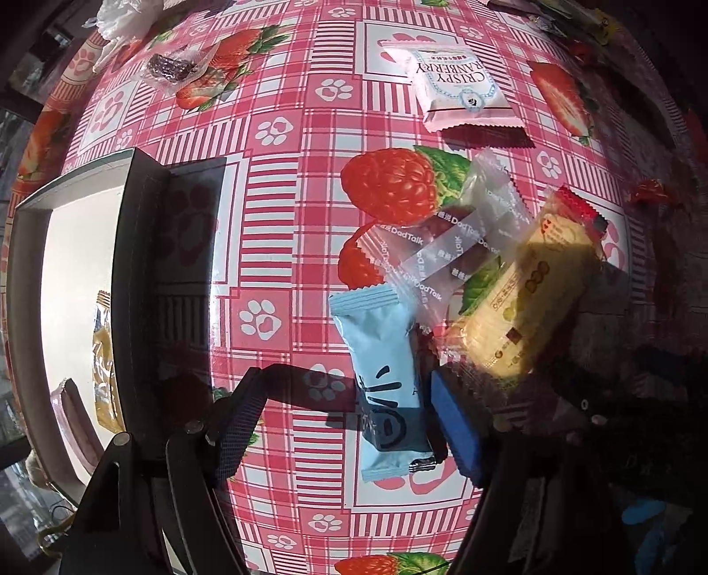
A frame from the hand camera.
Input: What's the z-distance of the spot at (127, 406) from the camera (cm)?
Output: Approximately 9.3 cm.
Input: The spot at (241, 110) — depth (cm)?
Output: I'd say 11.7 cm.
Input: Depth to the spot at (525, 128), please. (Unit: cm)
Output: Somewhere near 11.4 cm.
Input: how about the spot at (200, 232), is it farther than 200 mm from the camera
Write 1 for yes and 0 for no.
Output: 0
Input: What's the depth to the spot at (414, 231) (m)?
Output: I'd say 0.100 m.
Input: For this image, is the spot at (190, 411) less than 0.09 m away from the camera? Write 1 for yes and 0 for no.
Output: 0
